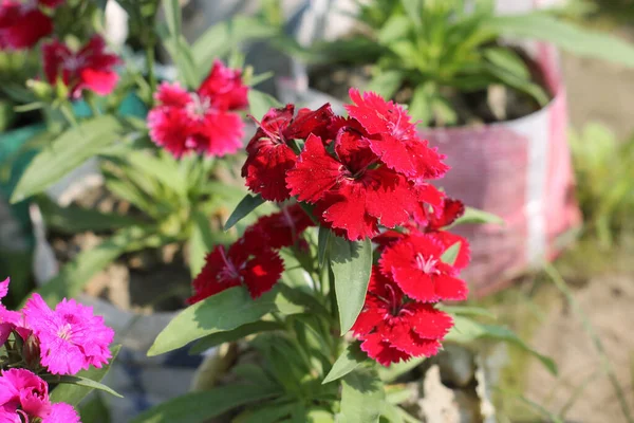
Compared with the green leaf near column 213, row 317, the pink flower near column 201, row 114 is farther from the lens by 99 millimeters.
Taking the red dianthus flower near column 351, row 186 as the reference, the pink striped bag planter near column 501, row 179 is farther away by 333 millimeters.
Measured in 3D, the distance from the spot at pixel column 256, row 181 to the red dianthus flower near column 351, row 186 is 38 millimeters.
